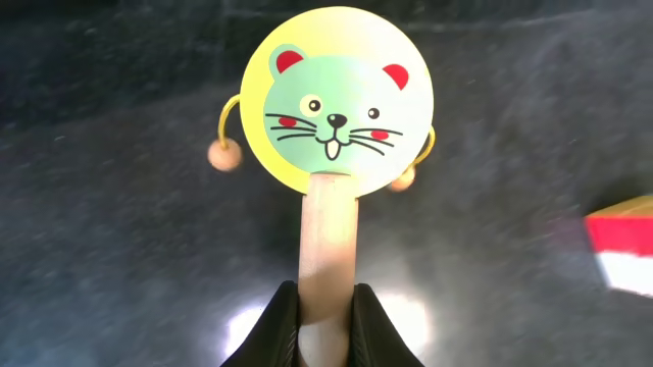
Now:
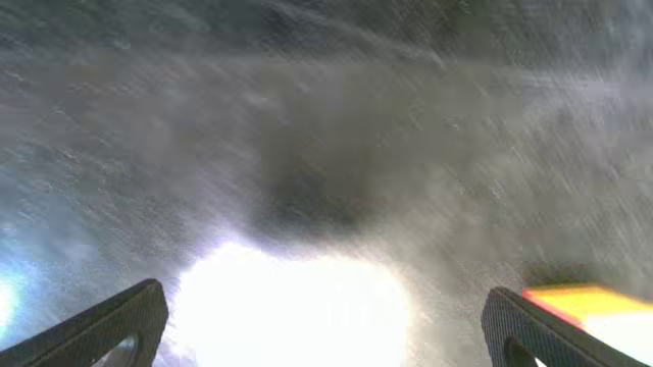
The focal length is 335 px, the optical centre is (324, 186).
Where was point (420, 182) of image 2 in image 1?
[456, 141]
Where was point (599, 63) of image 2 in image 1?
out of view
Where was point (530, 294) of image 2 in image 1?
[591, 218]
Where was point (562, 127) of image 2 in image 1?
[569, 58]
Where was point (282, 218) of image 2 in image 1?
hidden
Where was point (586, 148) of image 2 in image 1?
[596, 71]
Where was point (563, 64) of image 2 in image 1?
[551, 3]
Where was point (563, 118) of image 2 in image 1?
[567, 50]
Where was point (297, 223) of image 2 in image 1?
hidden
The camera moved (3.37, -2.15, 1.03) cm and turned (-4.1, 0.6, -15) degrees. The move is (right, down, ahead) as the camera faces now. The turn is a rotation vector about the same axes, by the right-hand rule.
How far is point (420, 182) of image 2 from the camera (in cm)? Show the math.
Same point in image 1: (456, 141)
Lens distortion: small
Corrected for the turn = (456, 141) rotated by (4.1, -0.6, 15) degrees = (463, 152)
Parallax in x = 463 − 420 = 43 px
Pixels from centre = 463 − 324 = 139 px
Depth = (focal length × move right − pixels from centre × move ahead) ÷ parallax = (335 × 3.37 − 139 × 1.03) ÷ 43 = (1128.95 − 143.17) ÷ 43 = 985.78 ÷ 43 = 22.9 cm
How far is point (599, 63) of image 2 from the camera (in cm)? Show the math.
Same point in image 1: out of view, so can't triangulate
Depth ≈ 24.3 cm
